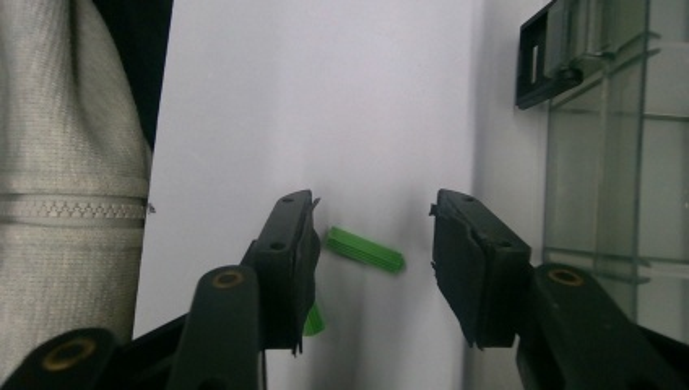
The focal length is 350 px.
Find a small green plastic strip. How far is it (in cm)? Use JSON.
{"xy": [350, 246], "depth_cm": 11.3}
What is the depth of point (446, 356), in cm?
11.3
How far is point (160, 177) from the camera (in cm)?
11.9
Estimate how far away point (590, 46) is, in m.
0.084
